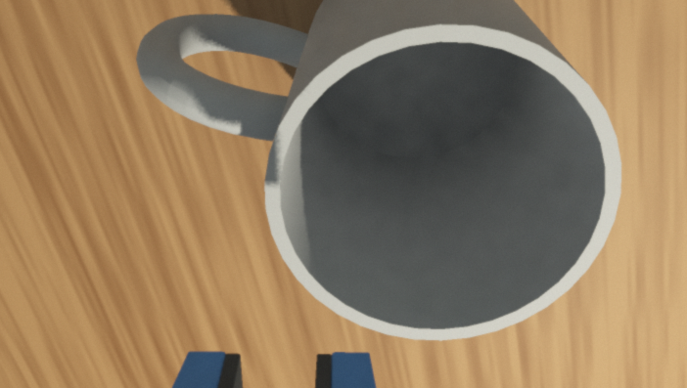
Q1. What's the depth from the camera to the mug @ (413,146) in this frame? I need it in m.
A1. Roughly 0.227 metres.

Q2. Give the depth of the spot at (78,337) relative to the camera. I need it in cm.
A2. Roughly 27.5 centimetres.

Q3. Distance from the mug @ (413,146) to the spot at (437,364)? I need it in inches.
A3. Roughly 3.8 inches.

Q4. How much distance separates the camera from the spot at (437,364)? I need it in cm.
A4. Roughly 27.4 centimetres.

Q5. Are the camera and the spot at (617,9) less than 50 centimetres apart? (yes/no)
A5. Yes.

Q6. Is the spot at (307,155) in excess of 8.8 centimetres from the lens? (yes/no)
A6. Yes.

